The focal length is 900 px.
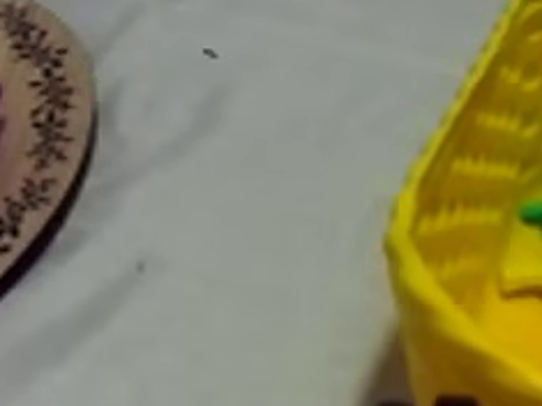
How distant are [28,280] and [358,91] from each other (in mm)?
188

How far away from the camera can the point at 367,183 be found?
15.61 inches

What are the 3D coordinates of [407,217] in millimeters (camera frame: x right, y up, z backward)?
(34, -4, -225)

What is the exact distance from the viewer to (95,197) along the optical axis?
0.387 m

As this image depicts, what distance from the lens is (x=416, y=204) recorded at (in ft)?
0.777

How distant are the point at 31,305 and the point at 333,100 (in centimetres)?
18.1

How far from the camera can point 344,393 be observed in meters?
0.317

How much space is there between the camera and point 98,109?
43.1 cm

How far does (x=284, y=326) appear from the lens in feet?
1.113

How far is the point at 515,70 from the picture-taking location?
1.066 ft

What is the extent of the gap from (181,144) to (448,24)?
17.5 cm

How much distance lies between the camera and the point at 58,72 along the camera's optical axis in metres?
0.434

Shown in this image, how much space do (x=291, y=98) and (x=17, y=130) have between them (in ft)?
0.439

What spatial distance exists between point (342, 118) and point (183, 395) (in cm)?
16.9

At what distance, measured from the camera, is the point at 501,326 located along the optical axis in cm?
33.3

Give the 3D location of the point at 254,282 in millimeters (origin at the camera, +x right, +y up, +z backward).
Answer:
(-6, -31, -354)

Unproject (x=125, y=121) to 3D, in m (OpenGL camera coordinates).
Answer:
(-0.070, 0.039, -0.424)
